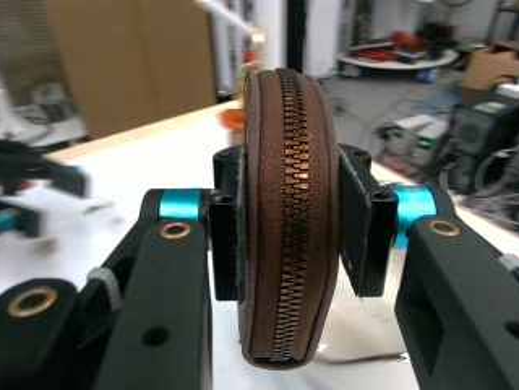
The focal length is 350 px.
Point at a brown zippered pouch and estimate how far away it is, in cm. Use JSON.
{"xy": [291, 147], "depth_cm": 9.5}
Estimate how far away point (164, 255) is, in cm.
6.7
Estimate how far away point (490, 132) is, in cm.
128.8
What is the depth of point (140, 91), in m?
1.892
